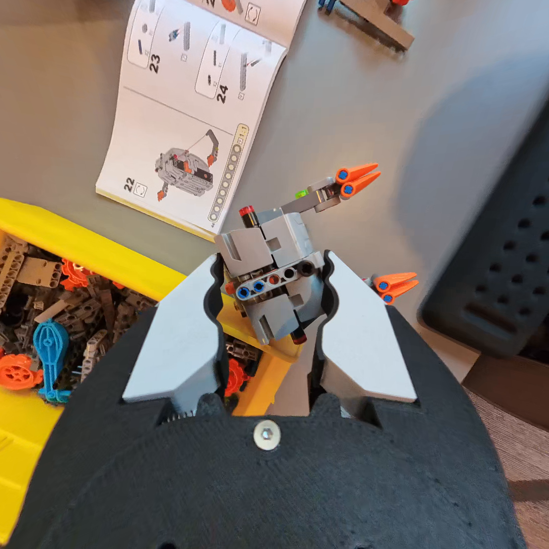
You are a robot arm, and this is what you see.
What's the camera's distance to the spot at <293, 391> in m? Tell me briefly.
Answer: About 0.252 meters.
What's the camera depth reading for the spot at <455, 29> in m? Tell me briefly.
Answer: Depth: 0.199 meters.
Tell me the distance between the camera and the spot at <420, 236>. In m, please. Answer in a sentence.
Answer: The camera is 0.225 meters from the spot at <420, 236>.
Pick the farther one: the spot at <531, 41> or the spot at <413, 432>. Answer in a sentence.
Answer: The farther one is the spot at <531, 41>.
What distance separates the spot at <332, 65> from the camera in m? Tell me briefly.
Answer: Roughly 0.206 meters.
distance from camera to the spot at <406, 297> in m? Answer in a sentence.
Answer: I'd say 0.234 meters.
